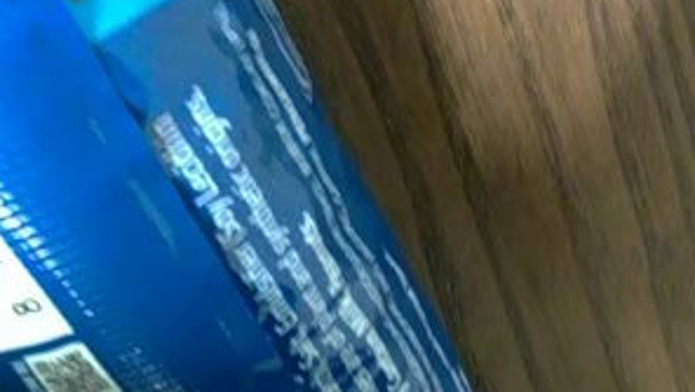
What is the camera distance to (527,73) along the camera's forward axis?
0.100 m

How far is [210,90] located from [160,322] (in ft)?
0.062

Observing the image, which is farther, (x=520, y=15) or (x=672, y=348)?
(x=672, y=348)

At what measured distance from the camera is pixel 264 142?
0.213ft

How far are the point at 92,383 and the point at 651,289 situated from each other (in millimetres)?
85

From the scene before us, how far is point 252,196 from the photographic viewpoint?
0.210 ft

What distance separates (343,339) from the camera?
71 millimetres

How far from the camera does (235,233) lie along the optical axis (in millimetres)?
63

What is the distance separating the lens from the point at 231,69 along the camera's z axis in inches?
2.48

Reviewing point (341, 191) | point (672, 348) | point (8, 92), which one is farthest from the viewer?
point (672, 348)

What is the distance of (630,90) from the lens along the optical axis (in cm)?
10.1

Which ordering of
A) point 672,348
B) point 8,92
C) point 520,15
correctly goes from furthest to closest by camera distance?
point 672,348, point 520,15, point 8,92

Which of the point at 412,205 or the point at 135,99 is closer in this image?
the point at 135,99

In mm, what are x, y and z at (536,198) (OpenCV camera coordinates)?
(27, 0, 106)

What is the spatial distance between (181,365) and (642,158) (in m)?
0.072

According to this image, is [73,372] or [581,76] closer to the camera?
[73,372]

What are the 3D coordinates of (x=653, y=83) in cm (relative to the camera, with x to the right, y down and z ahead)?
(4.2, -1.5, 10.1)

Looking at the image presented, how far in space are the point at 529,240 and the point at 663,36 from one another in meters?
0.033

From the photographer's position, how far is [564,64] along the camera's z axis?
10.0 centimetres

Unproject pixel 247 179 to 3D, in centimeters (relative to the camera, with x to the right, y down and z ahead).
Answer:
(-0.8, -0.1, 6.4)

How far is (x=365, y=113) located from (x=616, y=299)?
0.049 meters

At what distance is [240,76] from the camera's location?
2.50 inches
